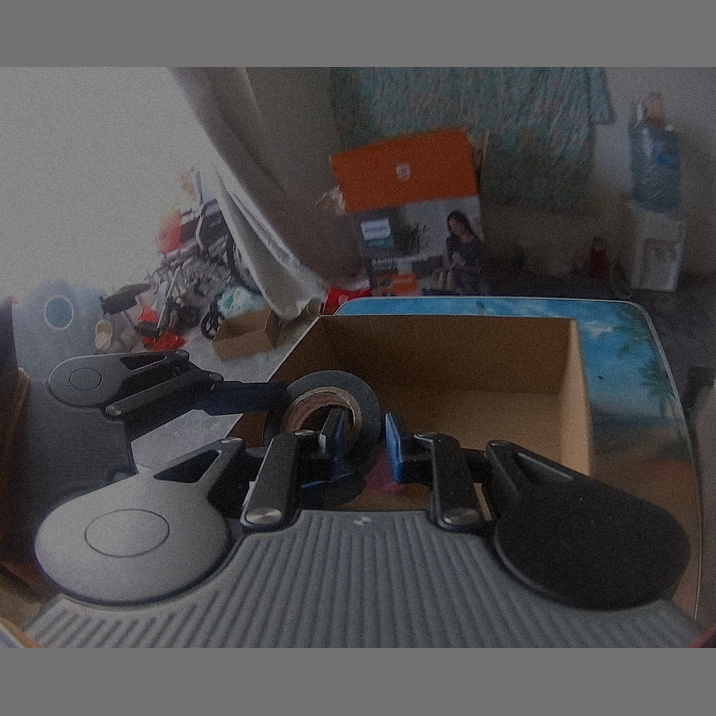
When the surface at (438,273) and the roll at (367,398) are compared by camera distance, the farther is the surface at (438,273).
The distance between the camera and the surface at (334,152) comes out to 5.3 feet.
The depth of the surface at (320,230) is 5.0 feet.
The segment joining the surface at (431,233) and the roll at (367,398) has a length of 3.4 feet.
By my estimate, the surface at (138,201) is 6.1 feet from the camera.
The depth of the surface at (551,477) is 0.2 feet.
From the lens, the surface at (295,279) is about 5.2 feet away.
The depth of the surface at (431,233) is 3.6 feet.
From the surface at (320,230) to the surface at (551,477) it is 5.1 feet.
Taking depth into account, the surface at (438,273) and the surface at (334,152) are 3.2 feet apart.
